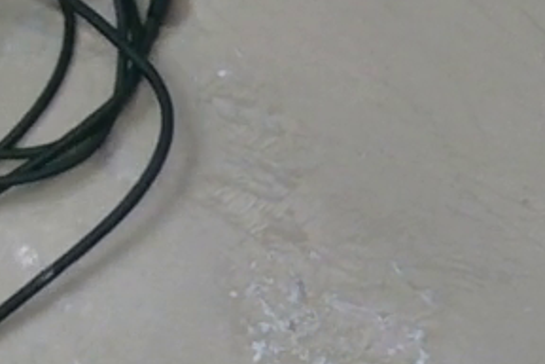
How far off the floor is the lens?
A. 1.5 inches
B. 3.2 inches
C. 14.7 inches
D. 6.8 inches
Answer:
C. 14.7 inches
